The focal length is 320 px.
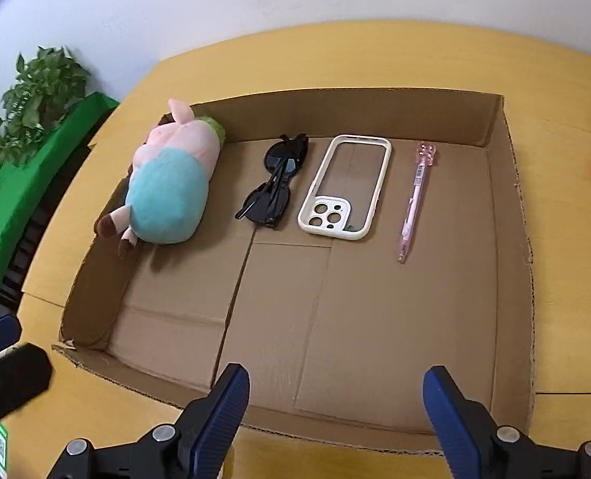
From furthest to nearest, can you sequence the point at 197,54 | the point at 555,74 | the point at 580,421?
1. the point at 197,54
2. the point at 555,74
3. the point at 580,421

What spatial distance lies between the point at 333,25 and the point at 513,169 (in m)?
0.658

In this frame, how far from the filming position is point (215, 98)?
1.913 ft

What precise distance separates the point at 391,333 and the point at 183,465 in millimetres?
233

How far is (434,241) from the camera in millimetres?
298

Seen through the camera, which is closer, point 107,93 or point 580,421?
point 580,421

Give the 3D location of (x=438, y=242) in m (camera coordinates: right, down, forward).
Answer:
(0.142, 0.000, 0.297)

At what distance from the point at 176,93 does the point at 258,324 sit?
617 mm

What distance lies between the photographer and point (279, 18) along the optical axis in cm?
71.6

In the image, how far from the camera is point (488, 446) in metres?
0.059

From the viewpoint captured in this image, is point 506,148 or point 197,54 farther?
point 197,54

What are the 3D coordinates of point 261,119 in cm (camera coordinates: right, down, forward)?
(-4.9, -16.3, 41.4)

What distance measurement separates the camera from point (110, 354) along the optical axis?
1.100ft

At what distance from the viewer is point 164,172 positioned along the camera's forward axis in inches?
12.81

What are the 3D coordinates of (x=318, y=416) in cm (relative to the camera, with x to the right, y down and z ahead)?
(1.7, 15.1, 24.5)

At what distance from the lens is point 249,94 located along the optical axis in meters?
0.555

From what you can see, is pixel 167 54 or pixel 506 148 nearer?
pixel 506 148

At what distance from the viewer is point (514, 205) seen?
0.754ft

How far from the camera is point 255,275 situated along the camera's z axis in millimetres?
333

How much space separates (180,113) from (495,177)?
381 millimetres

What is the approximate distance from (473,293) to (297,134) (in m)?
0.301

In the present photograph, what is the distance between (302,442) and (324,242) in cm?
19.8

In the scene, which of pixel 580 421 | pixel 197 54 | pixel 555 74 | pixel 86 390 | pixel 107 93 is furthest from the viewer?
pixel 107 93
